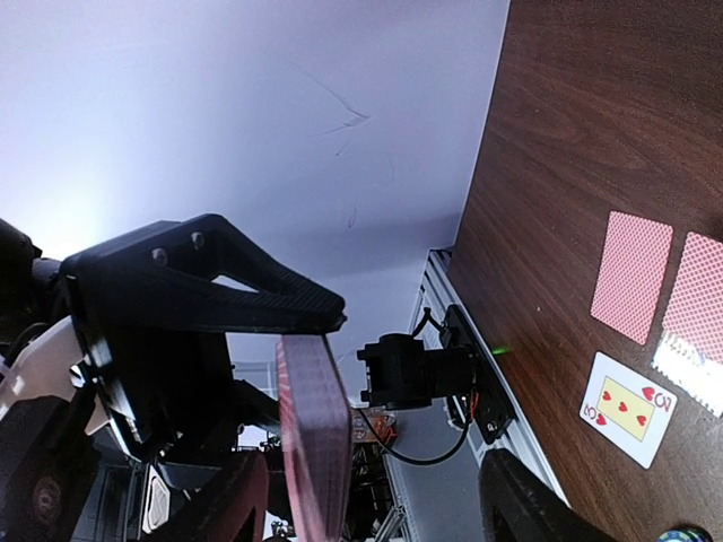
Prompt: In a straight line, how far is the thin playing card at (626, 407) from the fingertips?
Response: approximately 24.8 centimetres

